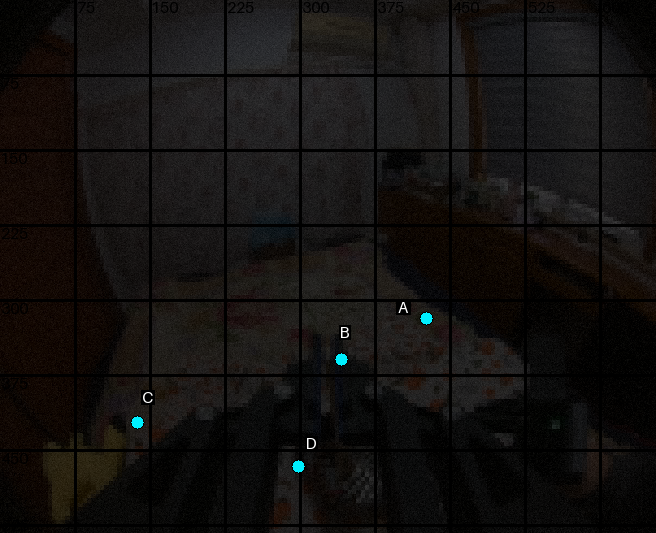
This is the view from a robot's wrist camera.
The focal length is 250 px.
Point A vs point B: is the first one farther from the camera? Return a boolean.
True

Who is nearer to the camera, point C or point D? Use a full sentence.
Looking at point C and point D, the camera sits closer to point D.

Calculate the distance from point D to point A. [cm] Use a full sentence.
Measured point to point, point D and point A are 80.0cm apart.

